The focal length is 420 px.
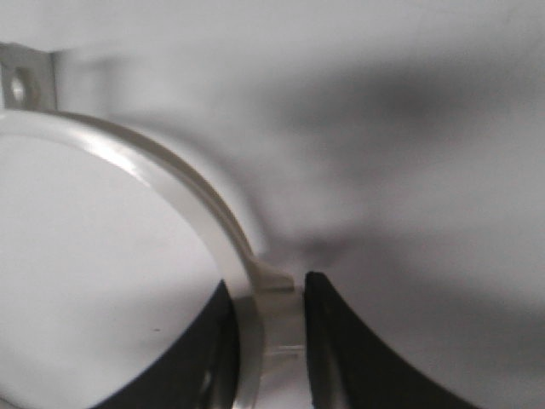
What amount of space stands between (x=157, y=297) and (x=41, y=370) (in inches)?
1.77

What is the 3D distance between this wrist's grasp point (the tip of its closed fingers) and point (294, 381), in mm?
41

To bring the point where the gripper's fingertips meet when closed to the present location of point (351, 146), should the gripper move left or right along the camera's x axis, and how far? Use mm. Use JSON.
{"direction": "right", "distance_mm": 23}

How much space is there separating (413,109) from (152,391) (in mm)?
107

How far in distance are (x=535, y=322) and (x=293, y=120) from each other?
0.101 meters

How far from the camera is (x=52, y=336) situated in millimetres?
137

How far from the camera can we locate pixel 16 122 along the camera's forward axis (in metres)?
0.098

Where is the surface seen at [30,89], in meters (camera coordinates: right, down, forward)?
(-0.066, -0.029, 0.116)

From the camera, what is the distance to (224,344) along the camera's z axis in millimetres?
82

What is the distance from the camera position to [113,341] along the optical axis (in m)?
0.136

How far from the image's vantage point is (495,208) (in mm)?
133

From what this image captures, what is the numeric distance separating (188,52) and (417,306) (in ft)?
0.362

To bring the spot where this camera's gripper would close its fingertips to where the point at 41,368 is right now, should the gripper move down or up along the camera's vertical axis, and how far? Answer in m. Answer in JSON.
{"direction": "down", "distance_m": 0.024}

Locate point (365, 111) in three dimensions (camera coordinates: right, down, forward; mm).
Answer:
(30, -26, 132)

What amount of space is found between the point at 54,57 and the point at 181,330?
0.097 meters

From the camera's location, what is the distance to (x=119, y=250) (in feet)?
0.456

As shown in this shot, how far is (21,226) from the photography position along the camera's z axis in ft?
0.449

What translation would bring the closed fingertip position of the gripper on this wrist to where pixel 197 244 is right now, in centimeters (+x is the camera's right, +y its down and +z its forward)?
(-2.6, -1.6, 1.8)

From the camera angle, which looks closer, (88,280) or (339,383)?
(339,383)

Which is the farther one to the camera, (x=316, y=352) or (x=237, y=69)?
(x=237, y=69)

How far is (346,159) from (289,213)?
25 mm

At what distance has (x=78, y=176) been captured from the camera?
0.435 feet

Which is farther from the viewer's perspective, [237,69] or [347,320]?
[237,69]

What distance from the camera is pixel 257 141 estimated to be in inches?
5.33

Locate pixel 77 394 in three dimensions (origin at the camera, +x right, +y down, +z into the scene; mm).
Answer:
(-62, 65, 136)
